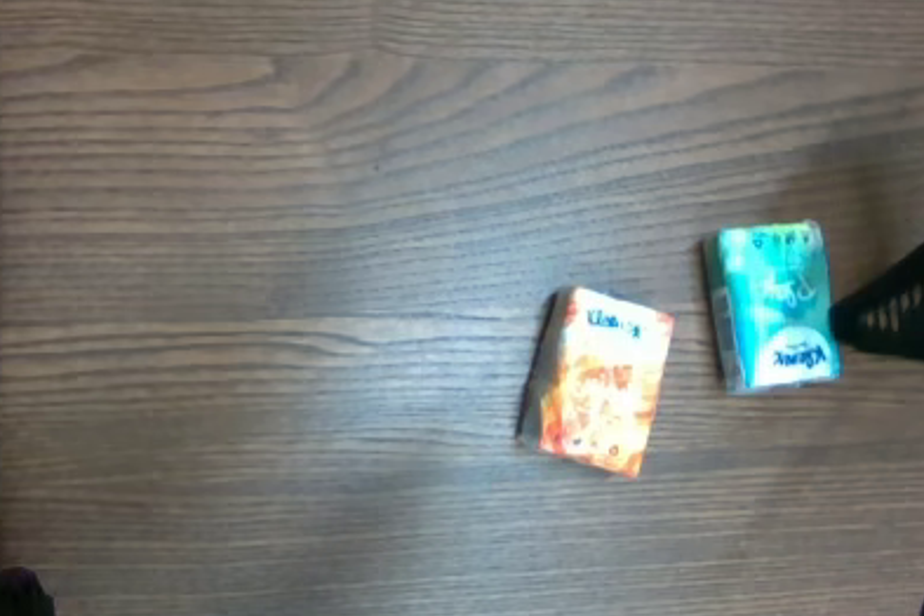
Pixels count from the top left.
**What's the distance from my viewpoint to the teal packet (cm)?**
34.6 cm

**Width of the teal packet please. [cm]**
5.2 cm

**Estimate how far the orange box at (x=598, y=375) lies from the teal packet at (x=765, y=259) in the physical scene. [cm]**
9.4 cm

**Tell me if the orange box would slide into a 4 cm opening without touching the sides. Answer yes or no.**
No

